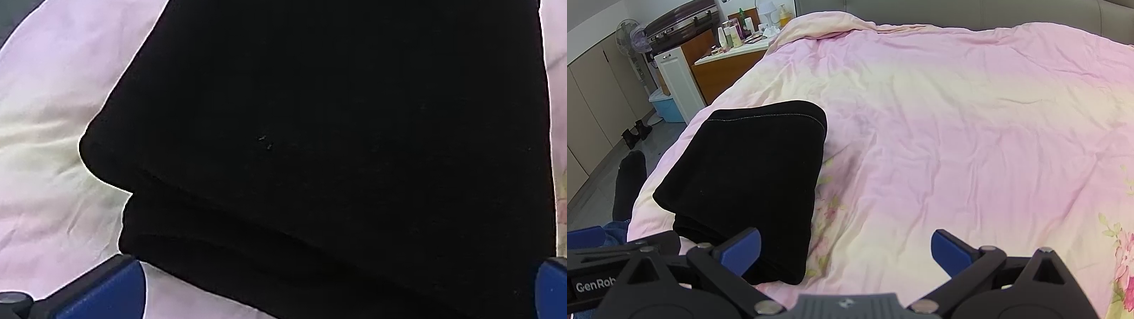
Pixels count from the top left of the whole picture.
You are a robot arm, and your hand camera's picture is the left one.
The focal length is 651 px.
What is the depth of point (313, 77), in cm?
35.9
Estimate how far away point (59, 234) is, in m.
0.370
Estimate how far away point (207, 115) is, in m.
0.343
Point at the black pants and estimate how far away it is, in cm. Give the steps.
Pixel: (337, 128)
Opposite edges: (80, 155), (550, 159)
Size in pixels = √((550 - 80)² + (159 - 155)²) = 470 px
True size ≈ 25.4 cm
Distance = focal length · true size / size in pixels = 651 · 25.4 / 470 = 35.2 cm
